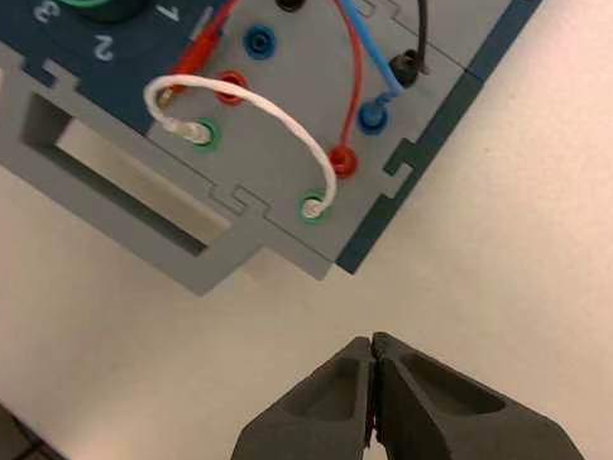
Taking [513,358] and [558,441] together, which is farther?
[513,358]

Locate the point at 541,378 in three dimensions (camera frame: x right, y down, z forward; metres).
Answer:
(0.144, 0.091, 0.315)

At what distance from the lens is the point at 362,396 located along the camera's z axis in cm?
9.5

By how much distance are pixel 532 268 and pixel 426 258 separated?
63mm

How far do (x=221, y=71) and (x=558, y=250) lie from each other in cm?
21.5

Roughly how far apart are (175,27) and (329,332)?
0.189 m

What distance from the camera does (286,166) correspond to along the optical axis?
23.1cm

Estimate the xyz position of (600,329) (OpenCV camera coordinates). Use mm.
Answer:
(177, 60, 309)

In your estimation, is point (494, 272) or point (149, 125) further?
point (494, 272)

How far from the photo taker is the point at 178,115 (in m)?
0.234

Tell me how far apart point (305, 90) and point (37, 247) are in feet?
0.705

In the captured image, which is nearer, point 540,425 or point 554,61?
point 540,425

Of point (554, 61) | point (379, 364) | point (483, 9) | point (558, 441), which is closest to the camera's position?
point (558, 441)

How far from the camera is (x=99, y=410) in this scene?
1.142 ft

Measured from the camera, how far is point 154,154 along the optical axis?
0.238 metres

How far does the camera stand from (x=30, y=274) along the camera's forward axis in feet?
1.135

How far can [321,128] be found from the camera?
229 mm

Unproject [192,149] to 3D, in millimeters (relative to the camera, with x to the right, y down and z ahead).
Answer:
(-48, -34, 235)

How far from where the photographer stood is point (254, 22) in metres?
0.229

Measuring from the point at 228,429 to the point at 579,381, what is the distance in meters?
0.221

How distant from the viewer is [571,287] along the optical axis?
1.016 ft

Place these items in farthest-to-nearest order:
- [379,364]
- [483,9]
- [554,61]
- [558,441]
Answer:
1. [554,61]
2. [483,9]
3. [379,364]
4. [558,441]

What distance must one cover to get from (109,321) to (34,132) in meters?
0.136
